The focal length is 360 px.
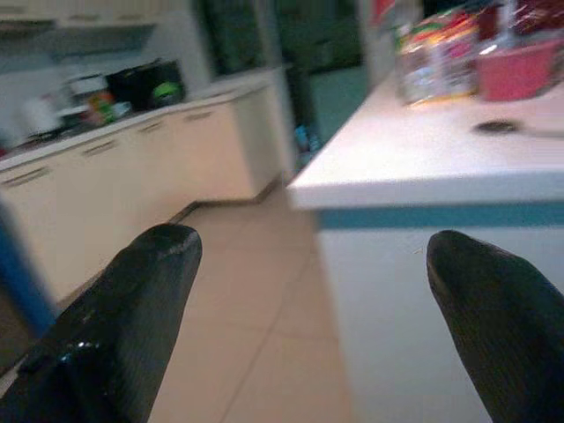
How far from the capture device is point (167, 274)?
0.256 ft

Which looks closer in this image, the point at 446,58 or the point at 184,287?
the point at 184,287

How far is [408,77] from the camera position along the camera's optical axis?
28.73 inches

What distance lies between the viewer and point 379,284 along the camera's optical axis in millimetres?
517

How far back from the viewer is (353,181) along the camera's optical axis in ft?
1.469

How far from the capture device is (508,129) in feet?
1.610

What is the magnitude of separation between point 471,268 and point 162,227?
7.6cm

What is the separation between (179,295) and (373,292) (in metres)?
0.479

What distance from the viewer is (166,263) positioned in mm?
79

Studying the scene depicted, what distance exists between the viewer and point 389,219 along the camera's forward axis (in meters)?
0.459

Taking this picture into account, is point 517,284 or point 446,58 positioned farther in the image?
point 446,58

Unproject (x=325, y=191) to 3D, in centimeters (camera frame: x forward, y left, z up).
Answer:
(45.7, -5.1, 2.4)

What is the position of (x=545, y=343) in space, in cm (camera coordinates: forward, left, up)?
(5.9, -4.3, -2.2)

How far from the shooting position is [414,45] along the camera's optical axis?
0.717 meters

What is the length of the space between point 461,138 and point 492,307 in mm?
498

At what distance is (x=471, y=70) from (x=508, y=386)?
0.767 m

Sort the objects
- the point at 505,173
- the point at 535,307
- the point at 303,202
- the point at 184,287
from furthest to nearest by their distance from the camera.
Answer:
the point at 303,202, the point at 505,173, the point at 184,287, the point at 535,307

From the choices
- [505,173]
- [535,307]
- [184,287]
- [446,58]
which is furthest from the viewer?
[446,58]

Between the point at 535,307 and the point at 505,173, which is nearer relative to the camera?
the point at 535,307

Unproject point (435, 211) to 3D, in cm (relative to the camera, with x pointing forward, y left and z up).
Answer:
(43.1, -18.1, 0.0)

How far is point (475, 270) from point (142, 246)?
7.5 centimetres

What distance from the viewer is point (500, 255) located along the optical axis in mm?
81
